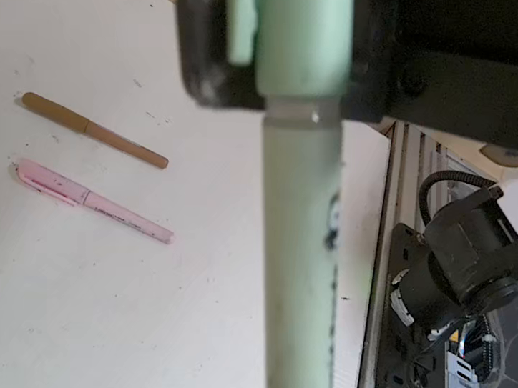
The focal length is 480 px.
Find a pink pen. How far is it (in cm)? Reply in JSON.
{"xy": [44, 180], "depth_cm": 39.8}
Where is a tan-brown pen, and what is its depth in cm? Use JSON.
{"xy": [34, 102], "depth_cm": 43.6}
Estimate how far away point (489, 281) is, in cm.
41.4
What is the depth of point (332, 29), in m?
0.062
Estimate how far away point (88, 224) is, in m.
0.400
